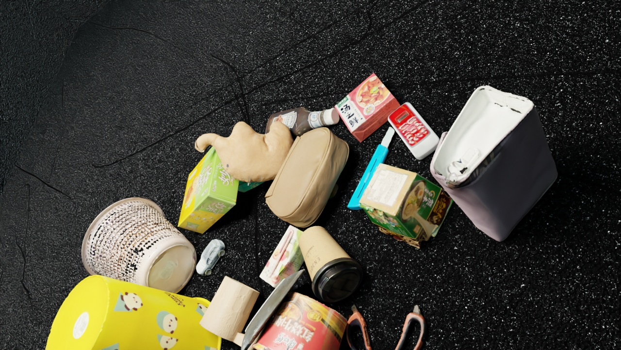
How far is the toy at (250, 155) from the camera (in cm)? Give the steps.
Edges: (194, 143), (293, 142)
Physical size ≈ 22.0 cm
Size in the image = √((293 - 194)² + (143 - 142)²) = 99 px
Focal length ≈ 450 px
Distance = focal length · physical size / size in the image = 450 · 22.0 / 99 = 100.0 cm
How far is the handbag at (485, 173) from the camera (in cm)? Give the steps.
Edges: (535, 107), (454, 201)
Physical size ≈ 17.5 cm
Size in the image = √((535 - 454)² + (201 - 107)²) = 124 px
Distance = focal length · physical size / size in the image = 450 · 17.5 / 124 = 63.5 cm
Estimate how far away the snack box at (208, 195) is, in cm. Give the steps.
Edges: (213, 147), (195, 232)
Physical size ≈ 20.8 cm
Size in the image = √((213 - 195)² + (232 - 147)²) = 87 px
Distance = focal length · physical size / size in the image = 450 · 20.8 / 87 = 107.6 cm
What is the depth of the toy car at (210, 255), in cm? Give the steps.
Edges: (221, 240), (198, 274)
Physical size ≈ 9.5 cm
Size in the image = √((221 - 198)² + (274 - 240)²) = 41 px
Distance = focal length · physical size / size in the image = 450 · 9.5 / 41 = 104.3 cm
